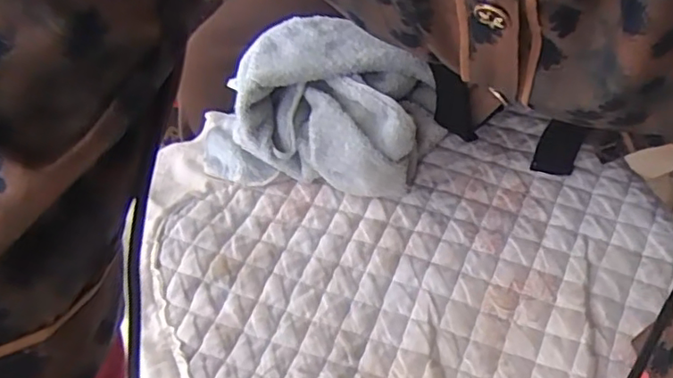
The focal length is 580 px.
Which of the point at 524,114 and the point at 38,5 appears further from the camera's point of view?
the point at 524,114

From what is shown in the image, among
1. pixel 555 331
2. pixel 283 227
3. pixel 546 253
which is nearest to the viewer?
pixel 555 331

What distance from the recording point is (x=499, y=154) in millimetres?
454

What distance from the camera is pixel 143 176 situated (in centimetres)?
24.5

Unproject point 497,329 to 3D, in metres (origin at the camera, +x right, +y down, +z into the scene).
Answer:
(0.105, 0.091, 0.364)

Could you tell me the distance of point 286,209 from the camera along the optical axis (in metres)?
0.448

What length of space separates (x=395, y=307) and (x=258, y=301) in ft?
0.305

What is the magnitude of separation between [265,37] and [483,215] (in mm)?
216

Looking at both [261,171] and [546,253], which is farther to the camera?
[261,171]

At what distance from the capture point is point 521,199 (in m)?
0.428

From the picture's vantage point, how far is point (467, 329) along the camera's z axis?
368 mm

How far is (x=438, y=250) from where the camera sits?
0.406 metres

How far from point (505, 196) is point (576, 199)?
0.052 metres

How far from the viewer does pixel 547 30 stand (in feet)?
0.752

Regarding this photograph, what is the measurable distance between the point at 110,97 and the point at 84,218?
4.6 centimetres

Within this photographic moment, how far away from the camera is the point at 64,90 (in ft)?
0.709

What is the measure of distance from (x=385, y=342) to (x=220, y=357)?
0.105 meters

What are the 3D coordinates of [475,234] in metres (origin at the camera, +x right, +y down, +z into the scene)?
(0.101, 0.033, 0.412)

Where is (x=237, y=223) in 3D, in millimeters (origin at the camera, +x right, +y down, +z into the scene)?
(-73, 26, 443)

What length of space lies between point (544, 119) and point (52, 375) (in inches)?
15.47

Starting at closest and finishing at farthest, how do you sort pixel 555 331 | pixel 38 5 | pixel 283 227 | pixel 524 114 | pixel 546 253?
pixel 38 5, pixel 555 331, pixel 546 253, pixel 283 227, pixel 524 114

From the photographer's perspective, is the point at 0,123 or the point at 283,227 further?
the point at 283,227

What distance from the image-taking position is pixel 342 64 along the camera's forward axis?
1.403ft
